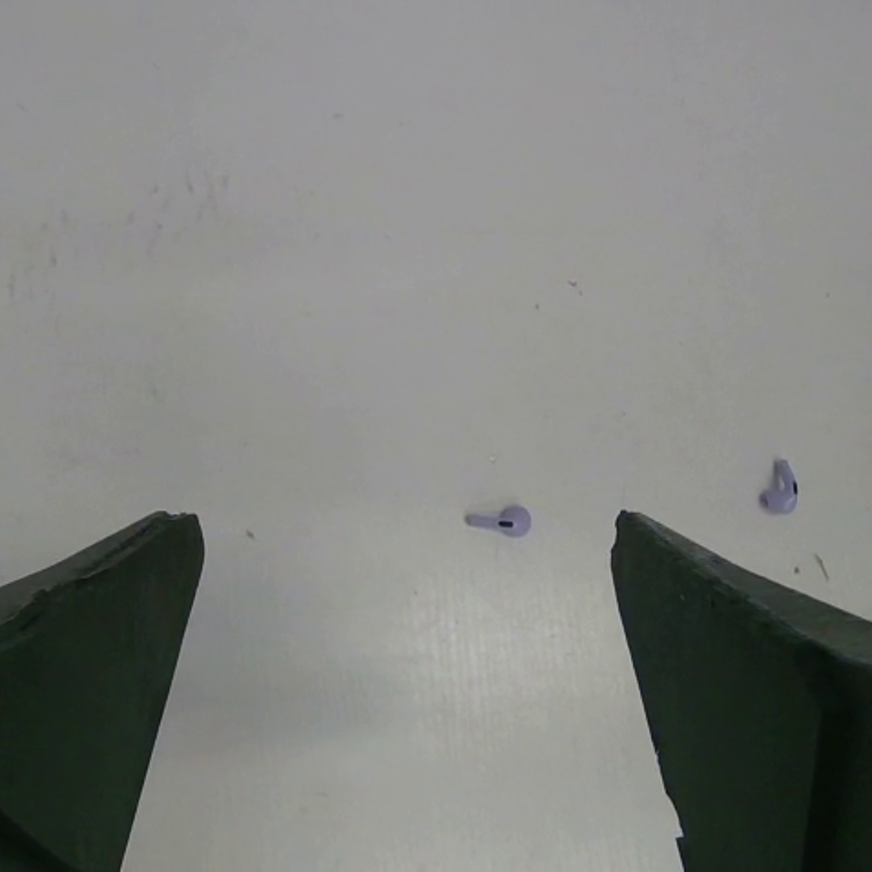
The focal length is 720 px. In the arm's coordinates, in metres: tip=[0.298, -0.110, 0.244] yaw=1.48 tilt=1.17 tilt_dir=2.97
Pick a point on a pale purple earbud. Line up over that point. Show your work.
Pale purple earbud: pixel (778, 498)
Spot straight below the gripper: (331, 600)
Error right in the picture ~ 0.251 m
Error up in the picture ~ 0.059 m
Picture right, in the arm's axes = (cos(yaw), sin(yaw)) = (cos(1.48), sin(1.48)) = (0.091, 0.996)
Picture up, in the arm's axes = (-sin(yaw), cos(yaw)) = (-0.996, 0.091)
Move = error right * picture right + error up * picture up = 0.251 * (0.091, 0.996) + 0.059 * (-0.996, 0.091) = (-0.036, 0.255) m
Goal = tip + move = (0.298, -0.110) + (-0.036, 0.255) = (0.262, 0.145) m
Length of the move = sqrt((-0.036)**2 + 0.255**2) = 0.258 m
Lined up before moving (within 0.02 m)? 0.258 >= 0.02, so no
